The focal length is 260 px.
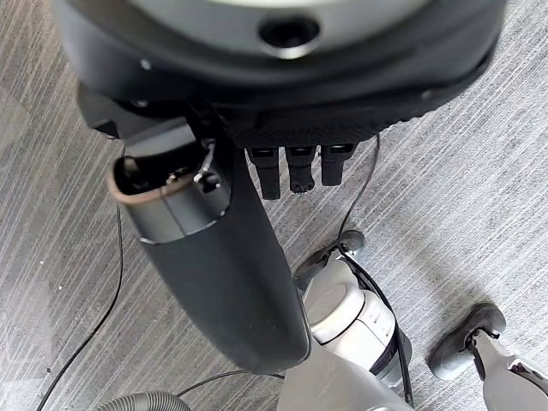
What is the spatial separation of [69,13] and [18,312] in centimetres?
117.7

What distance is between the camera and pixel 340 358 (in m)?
0.237

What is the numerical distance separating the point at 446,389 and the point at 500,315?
0.227 meters

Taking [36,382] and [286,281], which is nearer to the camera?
[286,281]

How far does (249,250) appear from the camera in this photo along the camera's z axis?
0.076 metres

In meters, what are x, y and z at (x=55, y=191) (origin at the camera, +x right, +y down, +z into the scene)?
(-0.609, -0.037, 0.722)

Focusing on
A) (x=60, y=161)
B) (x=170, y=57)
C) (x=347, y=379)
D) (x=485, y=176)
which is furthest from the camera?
(x=60, y=161)

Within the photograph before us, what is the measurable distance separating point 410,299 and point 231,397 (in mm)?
539

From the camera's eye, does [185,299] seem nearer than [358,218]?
Yes

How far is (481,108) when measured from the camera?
1.743 feet

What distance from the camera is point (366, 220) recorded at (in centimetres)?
58.7

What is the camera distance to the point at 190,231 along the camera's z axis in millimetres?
65

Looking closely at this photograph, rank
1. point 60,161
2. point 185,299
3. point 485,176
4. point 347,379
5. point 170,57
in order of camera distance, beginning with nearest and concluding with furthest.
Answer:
point 170,57
point 185,299
point 347,379
point 485,176
point 60,161

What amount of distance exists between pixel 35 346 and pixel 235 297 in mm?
1165

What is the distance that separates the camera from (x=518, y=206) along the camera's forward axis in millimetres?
544

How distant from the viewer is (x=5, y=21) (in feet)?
2.214

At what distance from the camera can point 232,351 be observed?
3.47 inches

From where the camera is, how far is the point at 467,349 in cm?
54.5

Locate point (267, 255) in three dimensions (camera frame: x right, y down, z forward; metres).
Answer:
(-0.002, 0.016, 0.083)

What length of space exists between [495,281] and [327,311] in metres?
0.519

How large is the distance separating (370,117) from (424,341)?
0.714 m

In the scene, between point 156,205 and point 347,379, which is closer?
point 156,205

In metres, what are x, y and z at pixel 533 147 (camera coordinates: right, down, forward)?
(0.526, -0.118, 0.529)
